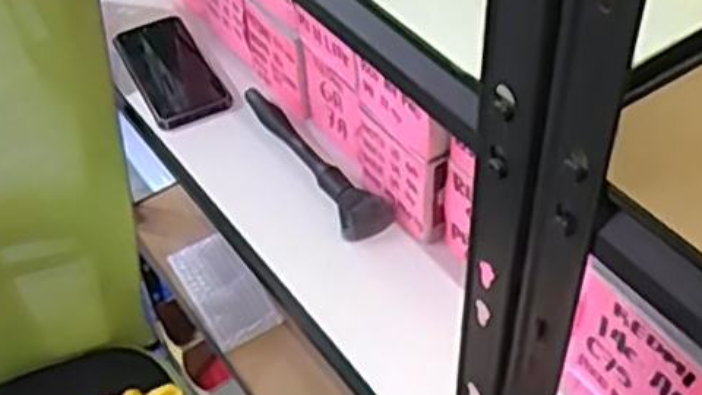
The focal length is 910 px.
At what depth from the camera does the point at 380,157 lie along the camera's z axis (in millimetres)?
752

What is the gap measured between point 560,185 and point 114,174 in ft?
2.209

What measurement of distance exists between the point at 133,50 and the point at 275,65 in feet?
4.102

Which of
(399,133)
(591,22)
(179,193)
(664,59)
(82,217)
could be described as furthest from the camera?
(179,193)

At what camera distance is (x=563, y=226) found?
1.175 feet

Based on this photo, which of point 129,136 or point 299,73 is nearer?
point 299,73

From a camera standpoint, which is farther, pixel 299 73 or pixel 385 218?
pixel 299 73

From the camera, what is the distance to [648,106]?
0.351 metres

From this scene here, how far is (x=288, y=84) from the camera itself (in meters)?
0.865

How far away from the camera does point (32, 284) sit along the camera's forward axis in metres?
1.026

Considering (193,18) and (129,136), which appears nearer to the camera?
(193,18)

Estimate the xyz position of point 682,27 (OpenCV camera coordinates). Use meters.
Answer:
(0.136, -0.070, 0.379)

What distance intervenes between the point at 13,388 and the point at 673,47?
960 mm

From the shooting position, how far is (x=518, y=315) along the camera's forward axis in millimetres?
424

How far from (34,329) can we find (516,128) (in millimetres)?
870

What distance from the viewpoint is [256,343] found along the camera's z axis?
113.8 centimetres

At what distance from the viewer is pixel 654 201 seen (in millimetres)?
321

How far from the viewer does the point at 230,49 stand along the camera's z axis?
97.4cm

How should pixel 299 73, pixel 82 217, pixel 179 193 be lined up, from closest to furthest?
pixel 299 73
pixel 82 217
pixel 179 193

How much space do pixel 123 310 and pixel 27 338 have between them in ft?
0.392

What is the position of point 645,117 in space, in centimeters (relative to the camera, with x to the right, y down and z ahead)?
(11.0, -3.0, 34.6)

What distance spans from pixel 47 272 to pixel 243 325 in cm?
25.0

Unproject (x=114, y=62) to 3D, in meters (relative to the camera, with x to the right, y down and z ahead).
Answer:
(-0.237, -0.136, 0.907)
